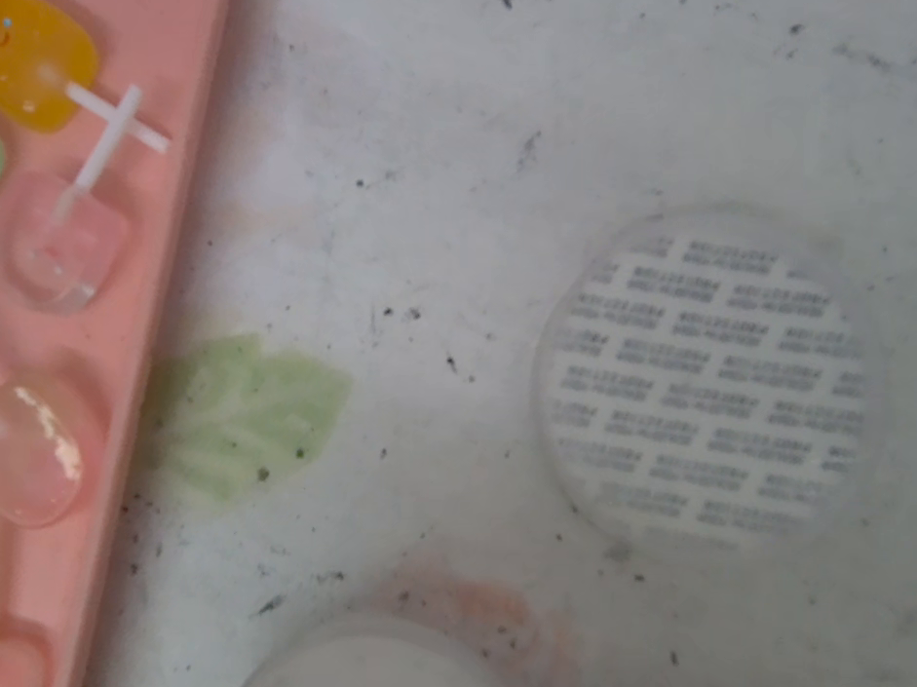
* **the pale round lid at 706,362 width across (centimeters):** 6
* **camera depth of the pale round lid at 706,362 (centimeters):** 11
